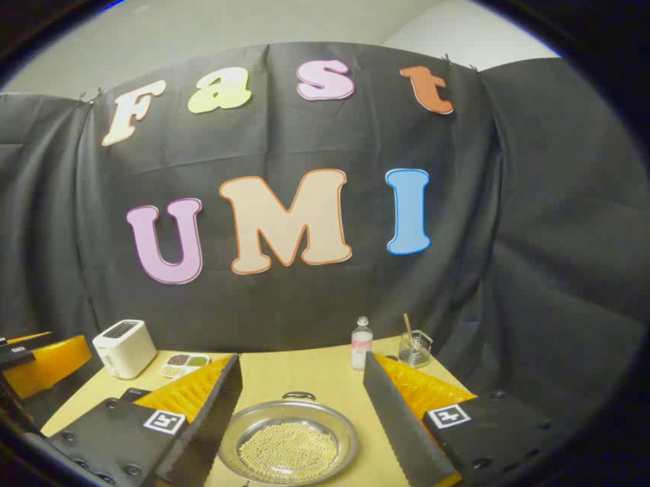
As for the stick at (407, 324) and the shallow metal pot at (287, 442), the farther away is the stick.
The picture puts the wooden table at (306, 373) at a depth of 619 mm.
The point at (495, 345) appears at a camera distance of 723 mm.
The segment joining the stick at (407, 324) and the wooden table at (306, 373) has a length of 344 mm.
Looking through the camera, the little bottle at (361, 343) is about 615 mm away.
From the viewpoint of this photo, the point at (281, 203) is 679 mm away.
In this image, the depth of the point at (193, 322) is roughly 688 mm.
